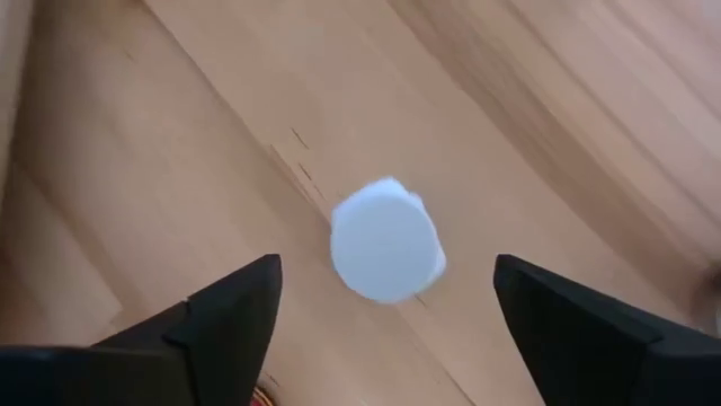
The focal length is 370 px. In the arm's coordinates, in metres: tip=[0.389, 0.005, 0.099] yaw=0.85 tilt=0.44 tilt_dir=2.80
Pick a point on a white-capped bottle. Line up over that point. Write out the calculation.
White-capped bottle: pixel (386, 241)
Going straight down, the gripper lands at: (399, 258)
Offset right in the picture ≈ -0.005 m
Offset up in the picture ≈ 0.005 m
Picture right, in the arm's axes = (cos(yaw), sin(yaw)) = (cos(0.85), sin(0.85)) = (0.660, 0.751)
Picture up, in the arm's axes = (-sin(yaw), cos(yaw)) = (-0.751, 0.660)
Move = offset right × picture right + offset up × picture up = -0.005 × (0.660, 0.751) + 0.005 × (-0.751, 0.660) = (-0.007, 0.000) m
New position = tip + move = (0.389, 0.005) + (-0.007, 0.000) = (0.382, 0.005) m
Distance to move = √((-0.007)² + 0.000²) = 0.007 m
Lined up to begin with (within 0.02 m)? 0.007 < 0.02, so yes
